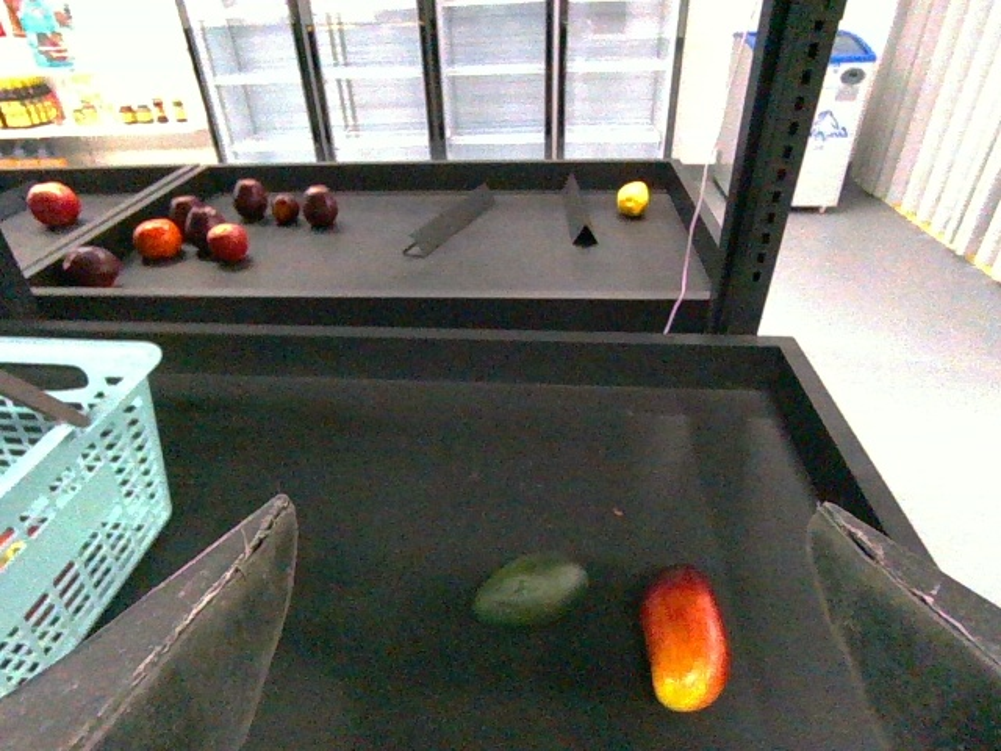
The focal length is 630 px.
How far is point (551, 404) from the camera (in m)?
0.796
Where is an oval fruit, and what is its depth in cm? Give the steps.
Pixel: (687, 636)
Edge pixels: (672, 570), (699, 709)
Span in pixels = sqrt((699 - 672)^2 + (709 - 570)^2) = 142 px
Real span: about 10.3 cm
Distance = focal length * real span / span in pixels = 630 * 10.3 / 142 = 45.7 cm
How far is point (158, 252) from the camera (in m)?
1.220
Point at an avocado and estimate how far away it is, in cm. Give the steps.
Pixel: (530, 589)
Edge pixels: (478, 617), (581, 566)
Span in pixels = sqrt((581 - 478)^2 + (617 - 566)^2) = 115 px
Real span: about 9.5 cm
Distance = focal length * real span / span in pixels = 630 * 9.5 / 115 = 52.0 cm
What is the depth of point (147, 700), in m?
0.064
